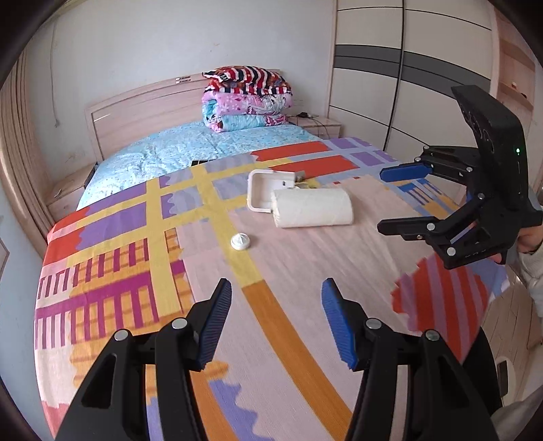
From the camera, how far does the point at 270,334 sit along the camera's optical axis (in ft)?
0.478

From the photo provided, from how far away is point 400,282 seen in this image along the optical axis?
181 mm

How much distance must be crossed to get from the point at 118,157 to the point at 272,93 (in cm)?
113.5

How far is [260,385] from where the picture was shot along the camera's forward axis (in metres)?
0.117

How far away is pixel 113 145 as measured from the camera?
3.679 feet

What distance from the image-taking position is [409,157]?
4.291 ft

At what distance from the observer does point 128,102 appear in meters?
0.999

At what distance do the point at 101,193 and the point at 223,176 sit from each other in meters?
0.864

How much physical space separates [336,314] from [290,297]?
0.086 meters

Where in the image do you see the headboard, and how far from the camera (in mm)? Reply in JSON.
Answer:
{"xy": [135, 112], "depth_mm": 1078}

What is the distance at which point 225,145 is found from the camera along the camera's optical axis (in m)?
1.023

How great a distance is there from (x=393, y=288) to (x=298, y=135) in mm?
1217

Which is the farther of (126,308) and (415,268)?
(415,268)

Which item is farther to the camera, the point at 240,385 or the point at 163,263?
the point at 163,263

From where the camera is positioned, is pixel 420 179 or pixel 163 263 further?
pixel 420 179

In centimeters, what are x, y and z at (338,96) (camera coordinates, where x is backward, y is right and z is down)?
(-165.5, 60.3, -130.0)

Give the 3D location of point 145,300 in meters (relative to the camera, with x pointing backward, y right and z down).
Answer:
(-0.155, -0.120, 0.064)

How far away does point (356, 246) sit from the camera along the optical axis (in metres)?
0.214
